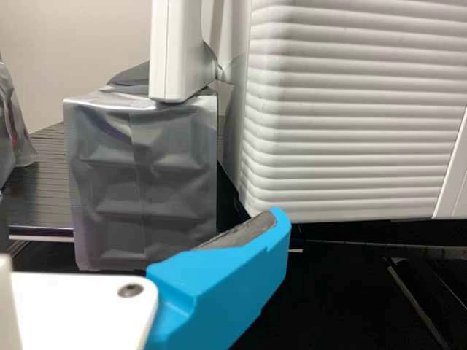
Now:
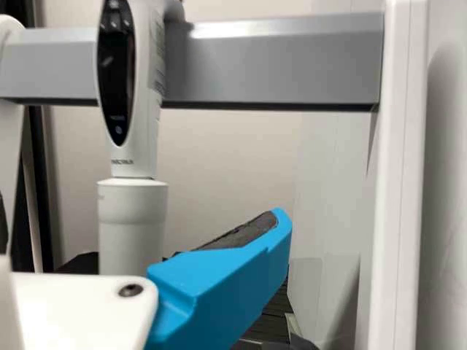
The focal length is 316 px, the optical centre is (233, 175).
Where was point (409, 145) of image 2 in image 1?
out of view
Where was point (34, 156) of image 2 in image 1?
out of view
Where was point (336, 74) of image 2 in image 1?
out of view
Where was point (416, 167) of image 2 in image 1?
out of view
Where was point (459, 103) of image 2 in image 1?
out of view
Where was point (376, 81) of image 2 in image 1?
out of view
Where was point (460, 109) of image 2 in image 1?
out of view
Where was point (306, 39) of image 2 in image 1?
out of view
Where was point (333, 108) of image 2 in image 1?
out of view
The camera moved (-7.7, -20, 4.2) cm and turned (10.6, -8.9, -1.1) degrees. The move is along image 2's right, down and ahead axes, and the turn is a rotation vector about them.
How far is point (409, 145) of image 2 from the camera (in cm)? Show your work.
Match in image 1: out of view, so can't triangulate
Depth by eye: about 15.4 cm
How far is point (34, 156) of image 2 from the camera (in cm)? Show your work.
Match in image 1: out of view, so can't triangulate
Depth by eye: about 95.0 cm
